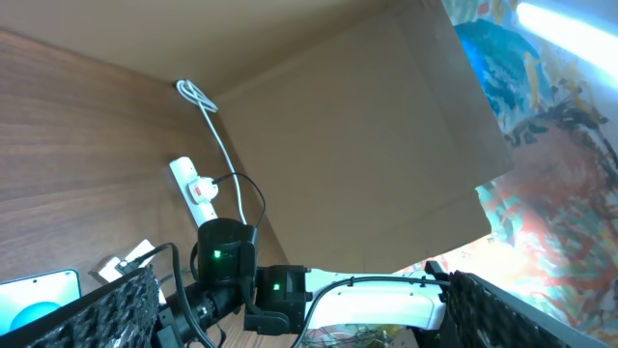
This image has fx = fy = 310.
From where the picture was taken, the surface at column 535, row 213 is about 249.4 cm away.
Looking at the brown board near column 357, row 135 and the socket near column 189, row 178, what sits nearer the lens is the socket.
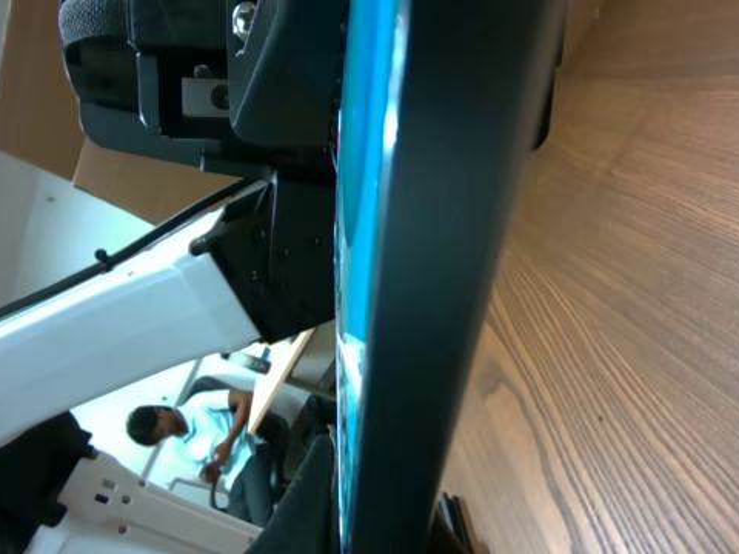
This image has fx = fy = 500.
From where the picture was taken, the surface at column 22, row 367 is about 23.3 cm away.
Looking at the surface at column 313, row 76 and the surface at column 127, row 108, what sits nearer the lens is the surface at column 313, row 76.
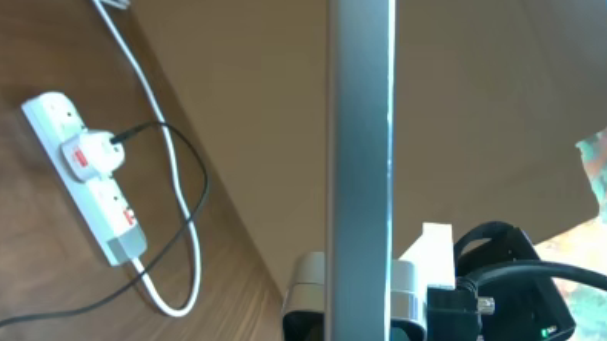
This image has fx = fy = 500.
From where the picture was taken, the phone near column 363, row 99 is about 6.4 cm away.
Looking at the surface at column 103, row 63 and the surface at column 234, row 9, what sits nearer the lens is the surface at column 103, row 63.
